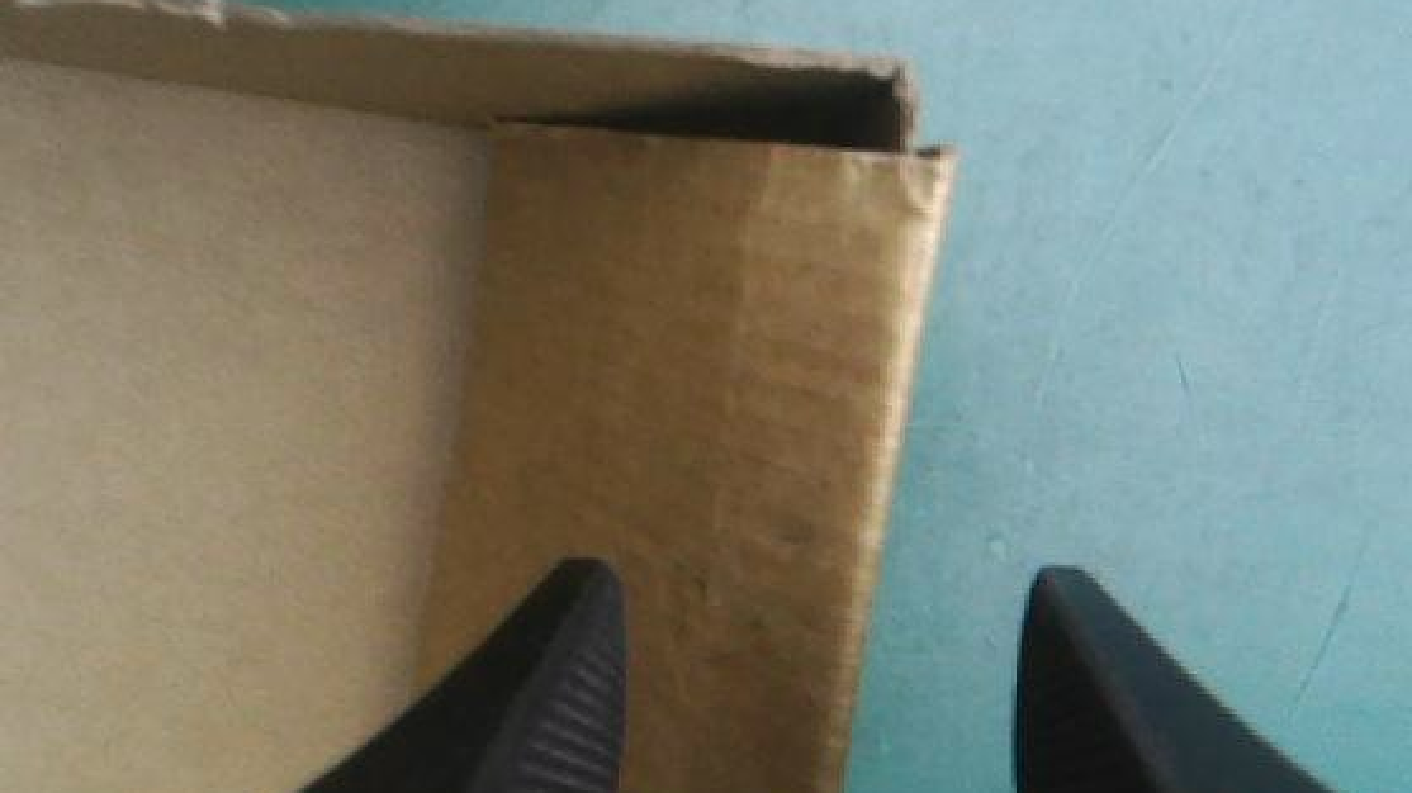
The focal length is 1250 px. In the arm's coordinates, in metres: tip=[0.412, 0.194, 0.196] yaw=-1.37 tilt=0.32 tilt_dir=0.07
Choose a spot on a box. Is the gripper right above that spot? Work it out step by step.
Box: at (396, 317)
Going straight down, the gripper lands at: (819, 634)
Offset right in the image ≈ -0.067 m
Offset up in the image ≈ 0.028 m
Image right, in the arm's axes = (cos(yaw), sin(yaw)) = (cos(-1.37), sin(-1.37)) = (0.199, -0.980)
Image up, in the arm's axes = (-sin(yaw), cos(yaw)) = (0.980, 0.199)
Move = offset right × image right + offset up × image up = -0.067 × (0.199, -0.980) + 0.028 × (0.980, 0.199) = (0.014, 0.071) m
Goal = tip + move = (0.412, 0.194) + (0.014, 0.071) = (0.426, 0.265) m
Length of the move = √(0.014² + 0.071²) = 0.072 m
Lined up (within 0.02 m)? 0.072 ≥ 0.02, so no
